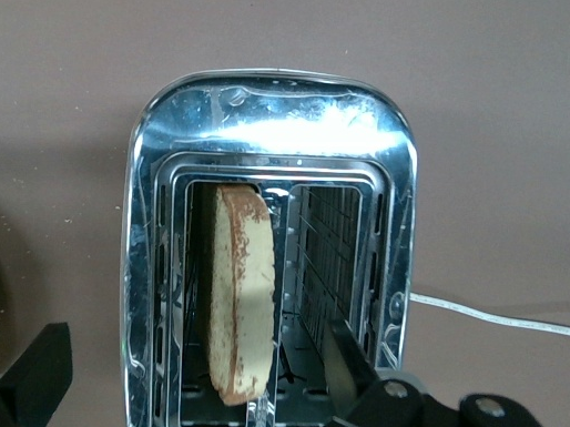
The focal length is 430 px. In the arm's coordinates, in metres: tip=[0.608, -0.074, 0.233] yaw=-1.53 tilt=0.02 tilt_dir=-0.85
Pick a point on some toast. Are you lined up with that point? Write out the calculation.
Toast: pixel (241, 293)
Where the gripper would land: (203, 270)
Offset right in the picture ≈ 0.017 m
Offset up in the picture ≈ 0.007 m (as if seen from straight overhead; perspective puts the point's pixel below the landing spot)
Picture right, in the arm's axes = (cos(yaw), sin(yaw)) = (cos(-1.53), sin(-1.53)) = (0.041, -0.999)
Picture up, in the arm's axes = (-sin(yaw), cos(yaw)) = (0.999, 0.041)
Move = offset right × picture right + offset up × picture up = 0.017 × (0.041, -0.999) + 0.007 × (0.999, 0.041) = (0.008, -0.017) m
New position = tip + move = (0.608, -0.074) + (0.008, -0.017) = (0.616, -0.091) m
Distance to move = √(0.008² + (-0.017)²) = 0.019 m
Lined up (within 0.02 m)? 0.019 < 0.02, so yes
